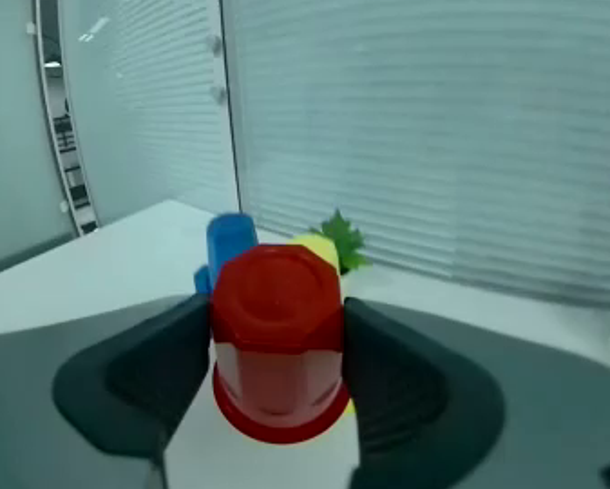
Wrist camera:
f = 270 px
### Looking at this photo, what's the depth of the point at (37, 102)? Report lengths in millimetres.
1306

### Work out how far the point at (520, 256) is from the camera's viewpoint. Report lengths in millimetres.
364

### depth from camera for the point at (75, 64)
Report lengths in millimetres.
768

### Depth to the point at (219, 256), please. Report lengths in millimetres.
260

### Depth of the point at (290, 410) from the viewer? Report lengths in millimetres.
107

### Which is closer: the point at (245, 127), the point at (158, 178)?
point at (245, 127)

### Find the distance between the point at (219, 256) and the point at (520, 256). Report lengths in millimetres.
411

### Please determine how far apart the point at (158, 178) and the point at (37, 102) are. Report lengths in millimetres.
1871

